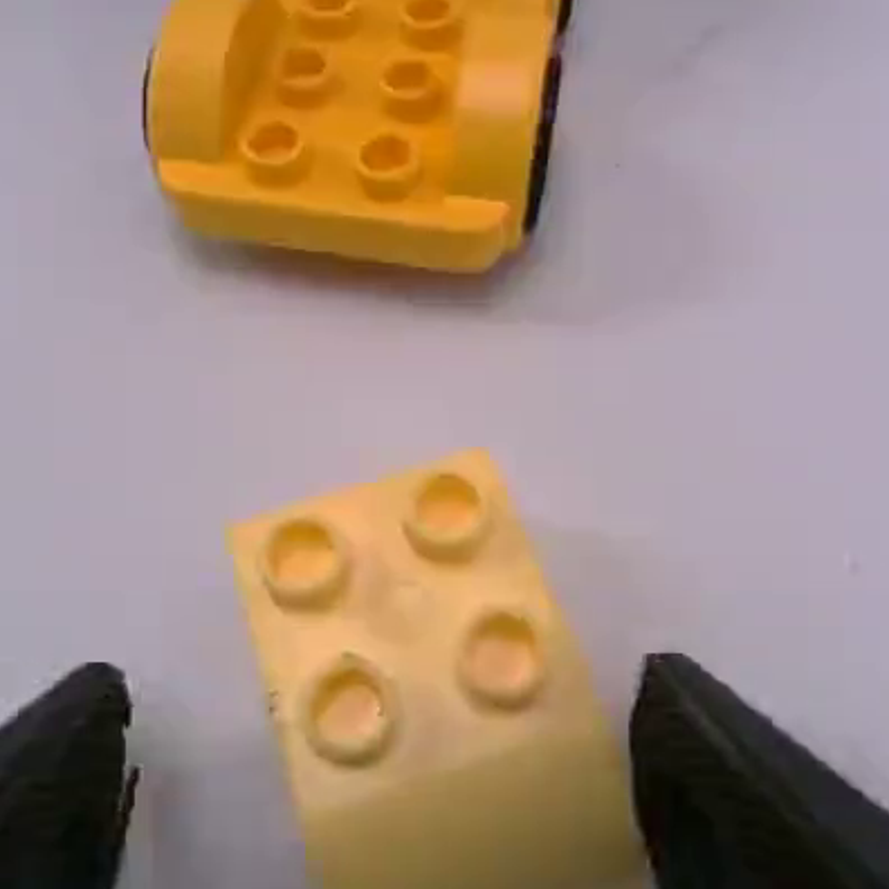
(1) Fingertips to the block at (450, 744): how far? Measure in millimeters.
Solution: 13mm, roughly.
